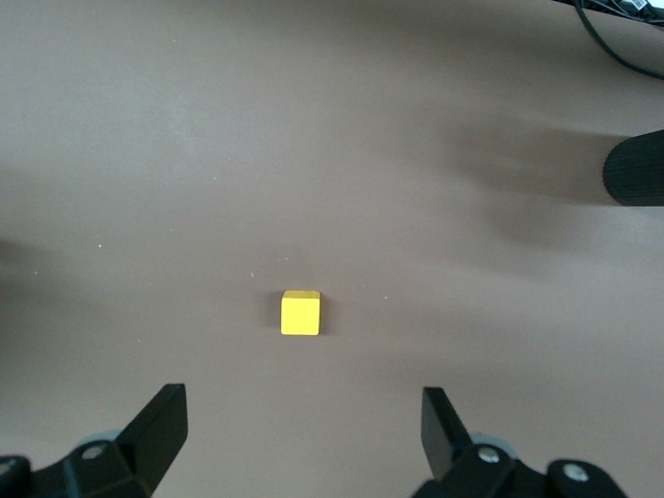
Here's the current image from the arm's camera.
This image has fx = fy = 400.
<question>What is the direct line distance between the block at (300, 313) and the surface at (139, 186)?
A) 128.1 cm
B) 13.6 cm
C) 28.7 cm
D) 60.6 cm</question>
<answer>C</answer>
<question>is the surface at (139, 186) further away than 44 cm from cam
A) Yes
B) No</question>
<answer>A</answer>
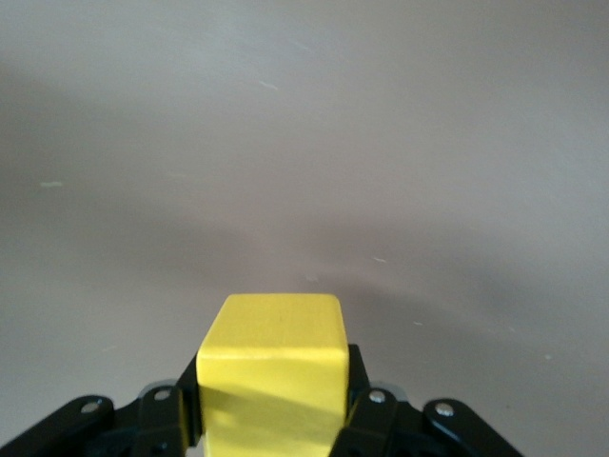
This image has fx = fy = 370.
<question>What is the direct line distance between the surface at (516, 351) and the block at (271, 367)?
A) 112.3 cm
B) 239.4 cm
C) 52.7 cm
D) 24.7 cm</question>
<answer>D</answer>
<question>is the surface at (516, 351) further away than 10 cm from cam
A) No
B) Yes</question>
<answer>B</answer>
